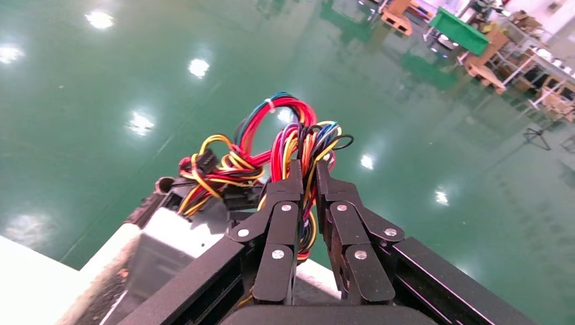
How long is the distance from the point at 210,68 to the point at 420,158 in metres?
1.884

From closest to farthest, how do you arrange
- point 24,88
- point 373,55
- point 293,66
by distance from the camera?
point 24,88 < point 293,66 < point 373,55

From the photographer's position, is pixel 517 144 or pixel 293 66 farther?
pixel 517 144

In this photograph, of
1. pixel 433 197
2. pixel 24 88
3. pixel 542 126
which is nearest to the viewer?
pixel 24 88

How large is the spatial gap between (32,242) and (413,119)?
3.049m

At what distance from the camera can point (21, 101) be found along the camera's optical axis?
1370mm

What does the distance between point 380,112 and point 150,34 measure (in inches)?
80.93

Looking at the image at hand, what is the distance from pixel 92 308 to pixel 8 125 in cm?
143.6

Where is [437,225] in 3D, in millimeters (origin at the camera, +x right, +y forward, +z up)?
(1049, 2082, -418)

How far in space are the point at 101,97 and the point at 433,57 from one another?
16.499ft

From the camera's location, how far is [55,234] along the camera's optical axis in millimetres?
1094

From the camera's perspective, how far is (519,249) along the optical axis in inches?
89.90

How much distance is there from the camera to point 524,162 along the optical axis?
3467 mm

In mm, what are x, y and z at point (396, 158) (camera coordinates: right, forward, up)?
(878, 2427, 61)

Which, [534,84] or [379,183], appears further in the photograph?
[534,84]

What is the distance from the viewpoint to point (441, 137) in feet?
9.947

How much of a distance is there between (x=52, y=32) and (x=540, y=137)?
580.8 centimetres

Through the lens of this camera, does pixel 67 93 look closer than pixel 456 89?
Yes

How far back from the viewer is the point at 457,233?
2.118 meters

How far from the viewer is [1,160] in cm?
118.1

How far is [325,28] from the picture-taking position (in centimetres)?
367.2

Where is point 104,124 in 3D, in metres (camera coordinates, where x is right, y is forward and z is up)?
(-0.931, 1.474, 0.211)

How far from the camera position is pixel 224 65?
2.233 m
